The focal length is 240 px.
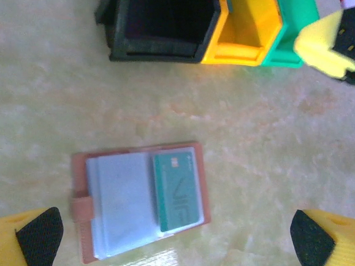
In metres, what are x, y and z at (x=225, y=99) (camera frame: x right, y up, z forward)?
(0.072, 0.052, 0.366)

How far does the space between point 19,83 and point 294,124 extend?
1.445 feet

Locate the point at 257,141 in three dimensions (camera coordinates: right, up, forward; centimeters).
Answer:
(12.9, -1.3, 39.2)

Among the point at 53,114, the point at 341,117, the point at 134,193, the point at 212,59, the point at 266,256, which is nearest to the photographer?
the point at 53,114

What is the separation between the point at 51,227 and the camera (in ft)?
0.28

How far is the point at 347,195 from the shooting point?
1.760 ft

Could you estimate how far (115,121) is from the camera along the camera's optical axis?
0.871 ft

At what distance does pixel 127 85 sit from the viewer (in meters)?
0.28

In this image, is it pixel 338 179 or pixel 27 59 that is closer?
pixel 27 59

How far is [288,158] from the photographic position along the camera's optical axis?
43.4 cm

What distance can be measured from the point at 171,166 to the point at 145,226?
72 millimetres

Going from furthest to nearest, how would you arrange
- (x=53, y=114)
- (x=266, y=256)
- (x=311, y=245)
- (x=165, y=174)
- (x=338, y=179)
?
(x=338, y=179), (x=266, y=256), (x=165, y=174), (x=53, y=114), (x=311, y=245)

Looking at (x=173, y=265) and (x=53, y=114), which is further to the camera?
(x=173, y=265)

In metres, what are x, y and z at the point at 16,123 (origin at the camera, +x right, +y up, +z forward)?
(-0.145, 0.008, 0.213)

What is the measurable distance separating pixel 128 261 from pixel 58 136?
148 millimetres

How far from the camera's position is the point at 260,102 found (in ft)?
1.35

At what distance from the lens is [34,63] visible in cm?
22.8

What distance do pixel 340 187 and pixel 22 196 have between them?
0.58 metres

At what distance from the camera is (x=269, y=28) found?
13.48 inches

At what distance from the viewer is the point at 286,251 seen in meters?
0.39

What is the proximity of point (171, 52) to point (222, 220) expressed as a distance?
0.23m

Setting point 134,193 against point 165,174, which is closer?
point 134,193

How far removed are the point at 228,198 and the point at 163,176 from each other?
4.58 inches
